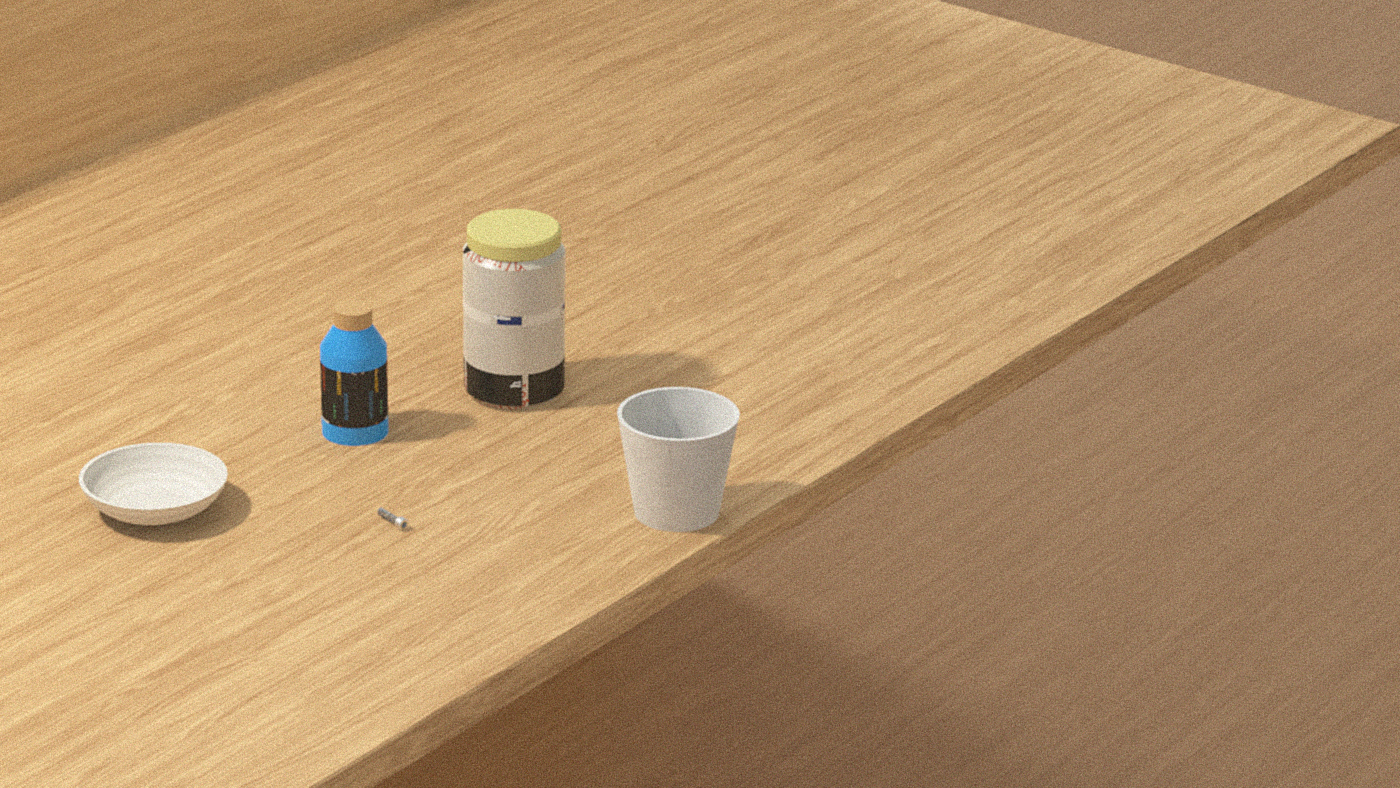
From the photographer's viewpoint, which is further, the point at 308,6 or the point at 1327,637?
the point at 1327,637

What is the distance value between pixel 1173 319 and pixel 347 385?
2200mm

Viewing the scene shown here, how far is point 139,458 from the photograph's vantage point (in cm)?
313.6

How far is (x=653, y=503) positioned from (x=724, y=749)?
119.7 centimetres

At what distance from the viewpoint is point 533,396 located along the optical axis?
3.259 m

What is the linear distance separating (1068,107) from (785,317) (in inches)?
21.60

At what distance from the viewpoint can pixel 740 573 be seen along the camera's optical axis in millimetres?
4580

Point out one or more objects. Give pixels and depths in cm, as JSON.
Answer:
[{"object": "bottle", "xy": [354, 377], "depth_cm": 317.9}, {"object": "bowl", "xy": [153, 482], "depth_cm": 313.1}]

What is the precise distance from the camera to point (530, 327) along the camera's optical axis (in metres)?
3.232

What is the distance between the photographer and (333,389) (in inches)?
125.51

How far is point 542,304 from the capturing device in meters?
3.229

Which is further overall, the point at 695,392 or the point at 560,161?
the point at 560,161

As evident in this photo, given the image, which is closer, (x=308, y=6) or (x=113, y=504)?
(x=113, y=504)

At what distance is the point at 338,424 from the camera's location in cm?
319.9

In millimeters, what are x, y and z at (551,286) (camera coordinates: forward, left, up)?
(3229, 115, 83)

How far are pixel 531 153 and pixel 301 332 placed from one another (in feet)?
1.395

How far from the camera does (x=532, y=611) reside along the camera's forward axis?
2971mm

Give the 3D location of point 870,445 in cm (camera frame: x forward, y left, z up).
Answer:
(322.1, -13.2, -4.0)
